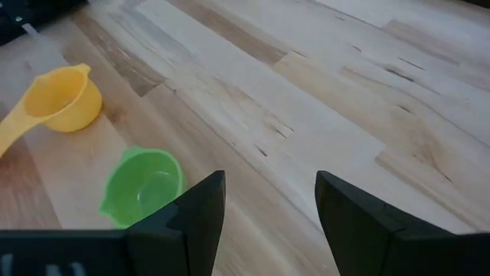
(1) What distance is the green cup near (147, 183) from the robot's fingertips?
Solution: 15.9 centimetres.
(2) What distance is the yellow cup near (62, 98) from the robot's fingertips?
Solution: 30.3 centimetres.
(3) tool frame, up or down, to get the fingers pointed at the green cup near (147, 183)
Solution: Down.
